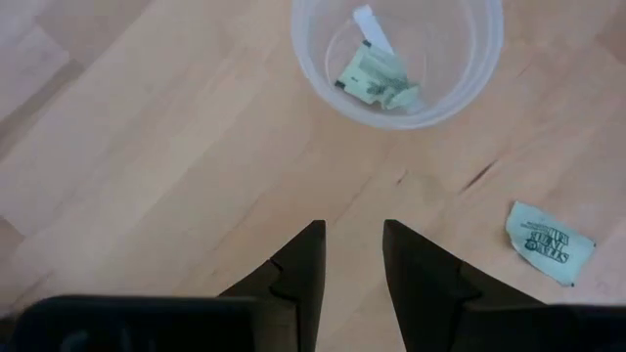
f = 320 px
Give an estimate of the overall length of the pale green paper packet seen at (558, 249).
6.3 cm

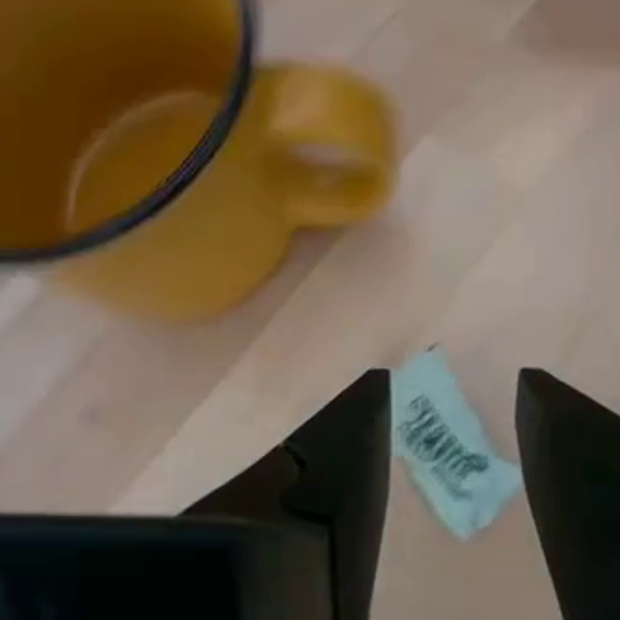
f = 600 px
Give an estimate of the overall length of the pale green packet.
5.9 cm

